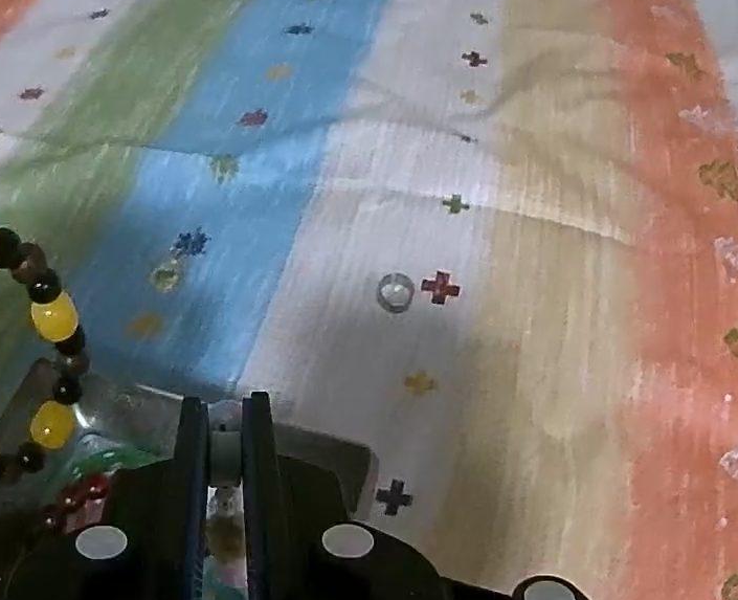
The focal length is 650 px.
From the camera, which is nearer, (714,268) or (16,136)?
(714,268)

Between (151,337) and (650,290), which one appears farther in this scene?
(650,290)

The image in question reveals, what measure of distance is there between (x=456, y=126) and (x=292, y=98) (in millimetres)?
115

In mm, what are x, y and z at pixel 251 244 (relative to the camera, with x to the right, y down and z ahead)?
(-64, -31, 351)

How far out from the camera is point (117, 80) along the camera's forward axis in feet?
1.45

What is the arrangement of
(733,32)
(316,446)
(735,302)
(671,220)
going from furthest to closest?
(733,32) → (671,220) → (735,302) → (316,446)

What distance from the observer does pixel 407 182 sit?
14.86 inches

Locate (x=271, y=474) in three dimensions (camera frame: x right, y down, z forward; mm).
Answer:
(-14, 27, 95)

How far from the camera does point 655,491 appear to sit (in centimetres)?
27.4

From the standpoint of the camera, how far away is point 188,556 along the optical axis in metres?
0.08

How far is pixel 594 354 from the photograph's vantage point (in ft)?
1.04

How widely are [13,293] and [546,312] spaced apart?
290 mm

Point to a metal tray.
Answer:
[331,451]

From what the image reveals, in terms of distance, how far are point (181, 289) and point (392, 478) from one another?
0.15 meters

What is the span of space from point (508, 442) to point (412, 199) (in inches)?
6.00

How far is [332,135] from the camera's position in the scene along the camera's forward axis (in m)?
0.40

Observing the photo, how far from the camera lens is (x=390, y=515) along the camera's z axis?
10.49 inches

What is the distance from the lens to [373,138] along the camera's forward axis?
0.40 m
